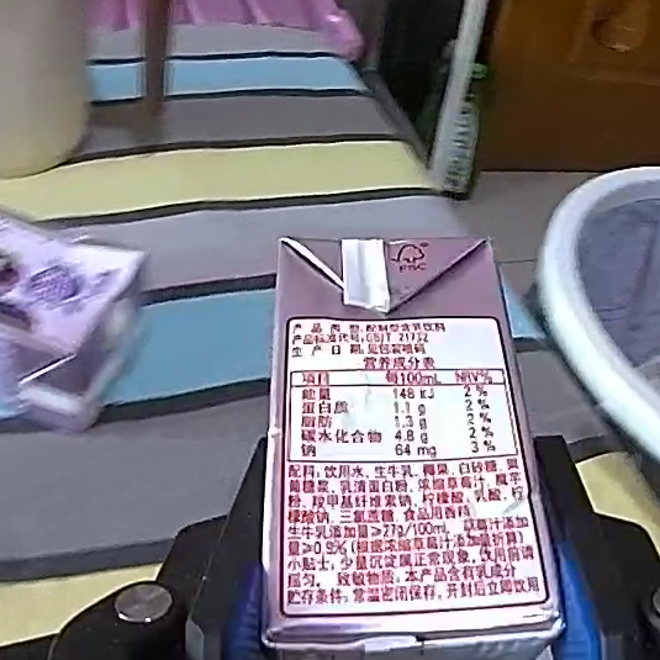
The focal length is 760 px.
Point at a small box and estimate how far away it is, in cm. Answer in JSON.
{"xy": [407, 558], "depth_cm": 8.8}
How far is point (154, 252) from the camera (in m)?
0.285
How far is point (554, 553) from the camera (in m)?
0.091
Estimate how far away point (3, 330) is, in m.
0.191
